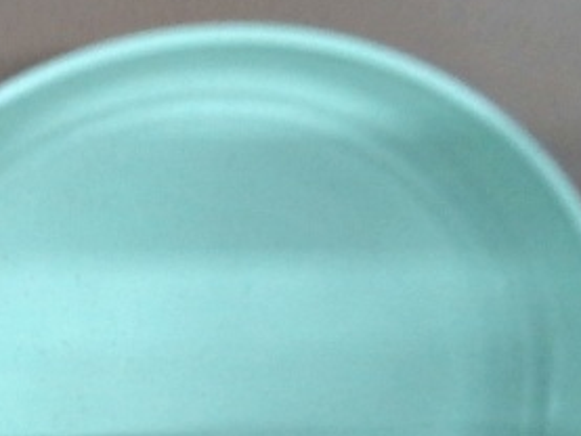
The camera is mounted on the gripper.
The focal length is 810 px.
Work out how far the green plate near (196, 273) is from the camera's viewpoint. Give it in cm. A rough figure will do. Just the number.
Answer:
19
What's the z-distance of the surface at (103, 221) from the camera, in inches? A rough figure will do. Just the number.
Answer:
7
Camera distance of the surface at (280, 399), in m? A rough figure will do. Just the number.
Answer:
0.20
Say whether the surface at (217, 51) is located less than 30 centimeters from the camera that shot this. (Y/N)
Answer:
Y
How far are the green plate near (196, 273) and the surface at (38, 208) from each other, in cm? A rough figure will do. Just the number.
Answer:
4
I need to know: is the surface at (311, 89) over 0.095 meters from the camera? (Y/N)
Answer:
Y
